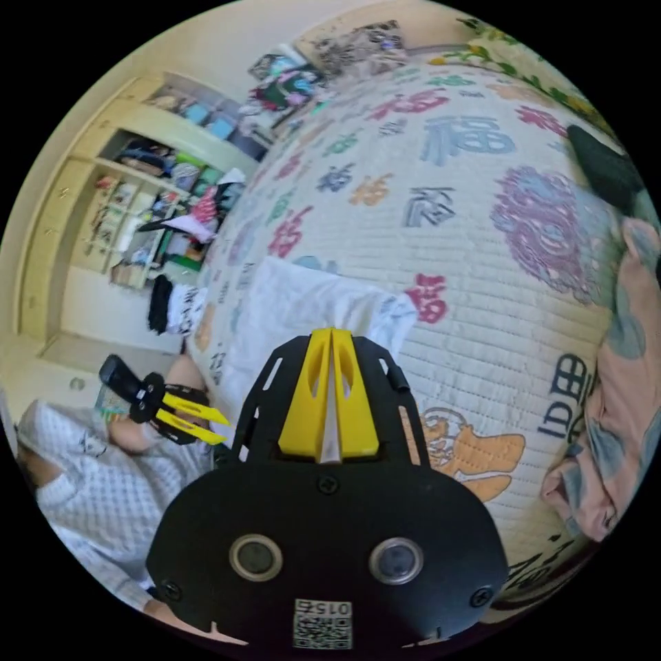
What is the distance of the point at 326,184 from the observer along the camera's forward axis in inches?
10.77

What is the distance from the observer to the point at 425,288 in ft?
0.50

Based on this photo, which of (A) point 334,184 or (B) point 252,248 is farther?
(B) point 252,248

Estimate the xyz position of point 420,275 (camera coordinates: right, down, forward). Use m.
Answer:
(0.079, -0.053, 0.158)

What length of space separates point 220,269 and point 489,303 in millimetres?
666

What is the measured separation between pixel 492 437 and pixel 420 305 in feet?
0.39

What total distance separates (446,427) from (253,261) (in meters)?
0.42

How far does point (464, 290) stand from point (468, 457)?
12.9 cm

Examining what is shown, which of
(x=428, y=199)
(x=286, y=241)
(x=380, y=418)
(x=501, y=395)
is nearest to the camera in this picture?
(x=380, y=418)

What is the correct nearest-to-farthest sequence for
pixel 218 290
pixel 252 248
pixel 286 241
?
pixel 286 241, pixel 252 248, pixel 218 290

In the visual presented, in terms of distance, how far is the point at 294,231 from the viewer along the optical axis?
296 millimetres

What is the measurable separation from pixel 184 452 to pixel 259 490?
526mm

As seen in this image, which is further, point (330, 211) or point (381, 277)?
point (330, 211)

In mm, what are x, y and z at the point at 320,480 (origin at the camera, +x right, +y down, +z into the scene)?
(-3, 41, 46)

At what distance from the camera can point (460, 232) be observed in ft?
0.45

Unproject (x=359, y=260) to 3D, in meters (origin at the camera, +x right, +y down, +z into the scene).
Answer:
(0.030, -0.083, 0.204)

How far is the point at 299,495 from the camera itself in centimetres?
4.1

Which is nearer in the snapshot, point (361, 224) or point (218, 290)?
point (361, 224)

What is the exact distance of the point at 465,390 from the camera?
11.9cm

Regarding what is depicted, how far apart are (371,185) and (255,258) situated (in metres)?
0.27

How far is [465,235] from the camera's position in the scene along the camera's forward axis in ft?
0.44

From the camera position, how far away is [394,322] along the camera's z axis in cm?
16.2

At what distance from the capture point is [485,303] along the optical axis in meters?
0.12
